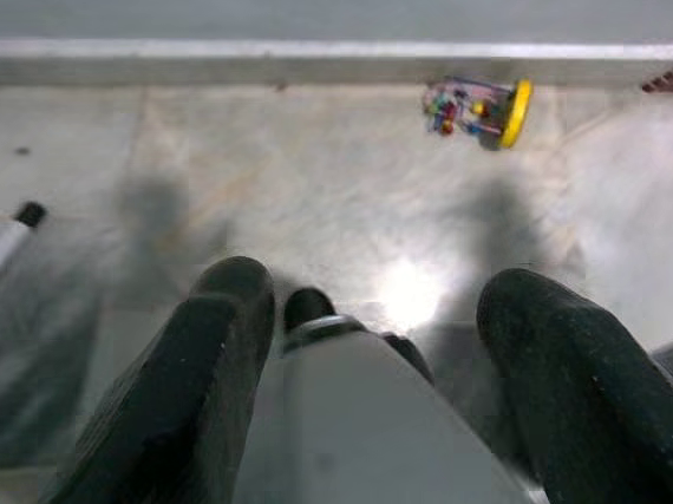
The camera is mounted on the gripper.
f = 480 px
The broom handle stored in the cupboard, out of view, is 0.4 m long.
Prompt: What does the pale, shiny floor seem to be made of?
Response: Marble or polished stone

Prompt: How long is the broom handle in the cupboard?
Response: The broom handle is 0.4 m long.

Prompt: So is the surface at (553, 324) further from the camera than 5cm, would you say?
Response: yes

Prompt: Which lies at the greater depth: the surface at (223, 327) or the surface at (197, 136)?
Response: surface at (197, 136)

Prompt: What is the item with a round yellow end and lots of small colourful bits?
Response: Possibly a small toy

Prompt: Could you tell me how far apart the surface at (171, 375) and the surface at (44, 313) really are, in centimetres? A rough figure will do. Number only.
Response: 68

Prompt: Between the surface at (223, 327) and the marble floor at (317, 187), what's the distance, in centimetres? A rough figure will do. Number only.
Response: 60

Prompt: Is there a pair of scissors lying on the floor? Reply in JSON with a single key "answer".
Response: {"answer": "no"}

